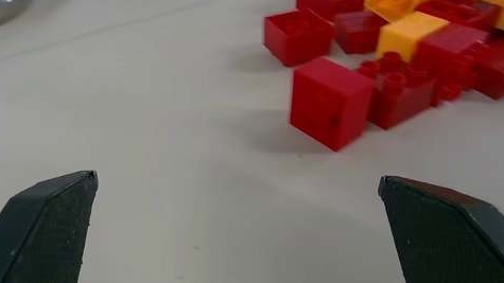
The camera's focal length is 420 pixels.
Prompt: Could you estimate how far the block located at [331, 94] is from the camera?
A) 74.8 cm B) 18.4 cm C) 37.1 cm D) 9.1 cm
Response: B

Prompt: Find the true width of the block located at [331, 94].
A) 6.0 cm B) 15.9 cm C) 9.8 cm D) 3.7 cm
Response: D

